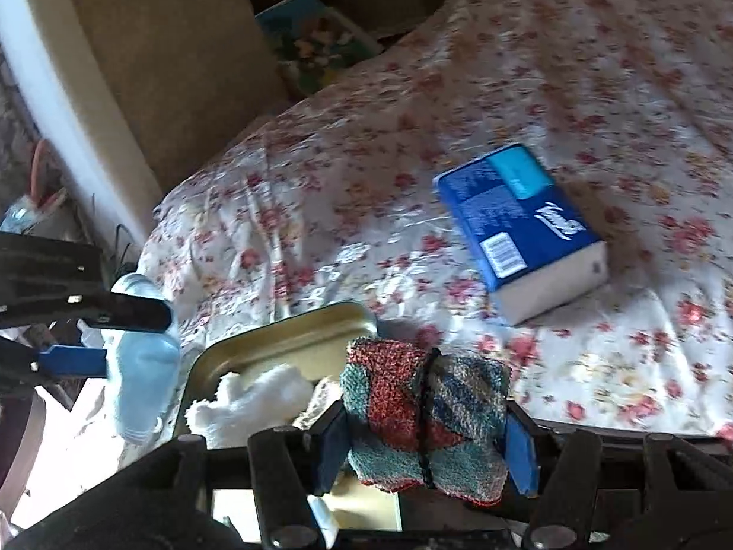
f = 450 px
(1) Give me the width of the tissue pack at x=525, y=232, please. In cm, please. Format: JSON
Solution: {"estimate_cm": 9.1}
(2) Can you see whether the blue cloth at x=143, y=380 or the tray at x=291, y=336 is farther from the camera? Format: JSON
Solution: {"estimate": "tray"}
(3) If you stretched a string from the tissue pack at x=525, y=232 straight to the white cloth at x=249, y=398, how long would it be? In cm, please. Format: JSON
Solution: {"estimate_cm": 25.8}
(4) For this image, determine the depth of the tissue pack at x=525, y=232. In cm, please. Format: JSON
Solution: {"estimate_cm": 33.3}
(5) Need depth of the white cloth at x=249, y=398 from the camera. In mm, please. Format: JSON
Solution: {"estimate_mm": 338}
